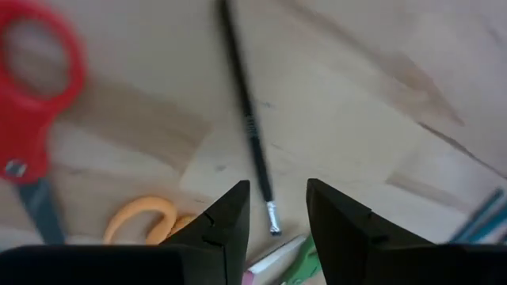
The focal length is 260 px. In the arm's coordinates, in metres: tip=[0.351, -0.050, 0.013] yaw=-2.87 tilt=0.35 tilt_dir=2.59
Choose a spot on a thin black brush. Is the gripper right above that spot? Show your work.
Thin black brush: at (247, 119)
Where the gripper would land: (262, 151)
Error right in the image ≈ -0.008 m
Error up in the image ≈ 0.020 m
Image right, in the arm's axes = (cos(yaw), sin(yaw)) = (cos(-2.87), sin(-2.87)) = (-0.963, -0.268)
Image up, in the arm's axes = (-sin(yaw), cos(yaw)) = (0.268, -0.963)
Move = error right · image right + error up · image up = -0.008 · (-0.963, -0.268) + 0.020 · (0.268, -0.963) = (0.013, -0.017) m
Goal = tip + move = (0.351, -0.050) + (0.013, -0.017) = (0.364, -0.067) m
Length of the move = √(0.013² + (-0.017)²) = 0.021 m
Lined up (within 0.02 m)? 0.021 ≥ 0.02, so no
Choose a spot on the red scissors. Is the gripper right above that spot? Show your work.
Red scissors: at (32, 80)
Where the gripper would land: (262, 151)
Error right in the image ≈ -0.085 m
Error up in the image ≈ 0.046 m
Image right, in the arm's axes = (cos(yaw), sin(yaw)) = (cos(-2.87), sin(-2.87)) = (-0.963, -0.268)
Image up, in the arm's axes = (-sin(yaw), cos(yaw)) = (0.268, -0.963)
Move = error right · image right + error up · image up = -0.085 · (-0.963, -0.268) + 0.046 · (0.268, -0.963) = (0.094, -0.022) m
Goal = tip + move = (0.351, -0.050) + (0.094, -0.022) = (0.445, -0.072) m
Length of the move = √(0.094² + (-0.022)²) = 0.097 m
Lined up (within 0.02 m)? 0.097 ≥ 0.02, so no
